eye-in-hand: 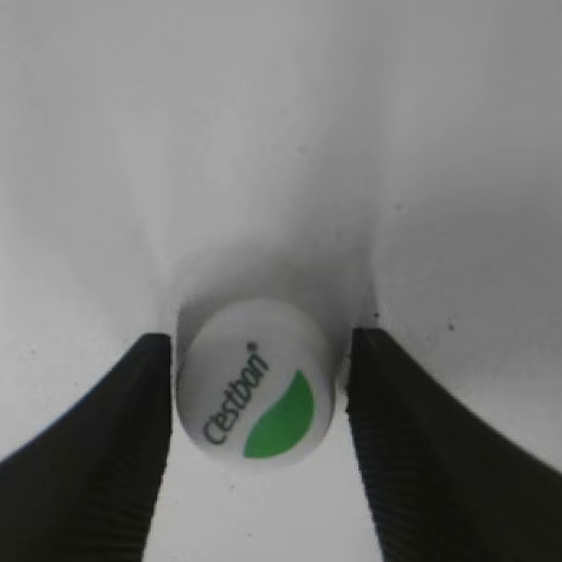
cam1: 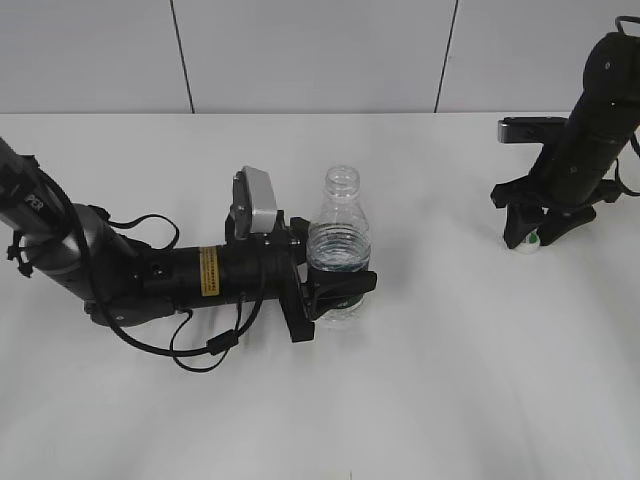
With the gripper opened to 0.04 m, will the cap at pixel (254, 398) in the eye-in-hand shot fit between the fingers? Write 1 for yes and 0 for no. 1
